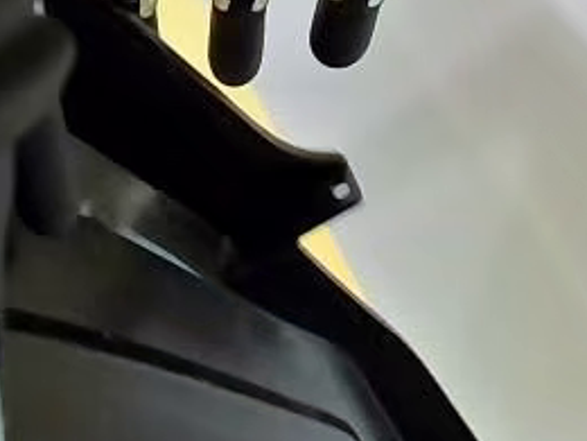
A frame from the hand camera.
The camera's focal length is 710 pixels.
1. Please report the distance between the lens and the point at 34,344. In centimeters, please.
Estimated at 12.3 cm.
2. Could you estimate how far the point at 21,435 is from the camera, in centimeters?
Roughly 10.9 cm from the viewpoint.
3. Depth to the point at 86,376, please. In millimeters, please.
The depth is 130 mm.
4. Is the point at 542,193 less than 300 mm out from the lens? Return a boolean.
false
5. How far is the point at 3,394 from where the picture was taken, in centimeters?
About 11.1 cm.
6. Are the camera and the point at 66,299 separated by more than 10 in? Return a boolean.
false
